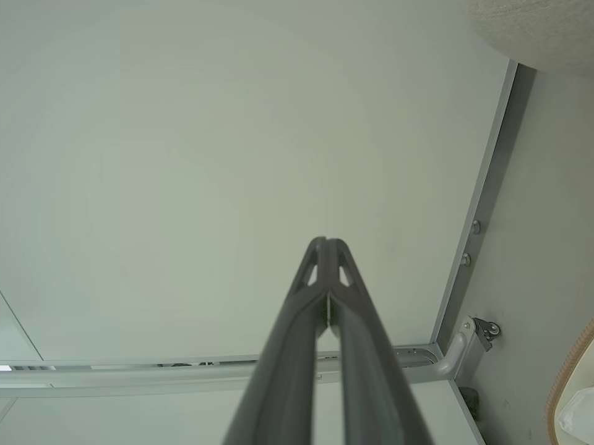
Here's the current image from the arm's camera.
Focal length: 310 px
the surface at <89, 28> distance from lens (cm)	51.0
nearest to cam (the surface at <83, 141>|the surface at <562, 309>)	surface at <562, 309>
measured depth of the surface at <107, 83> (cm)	55.3
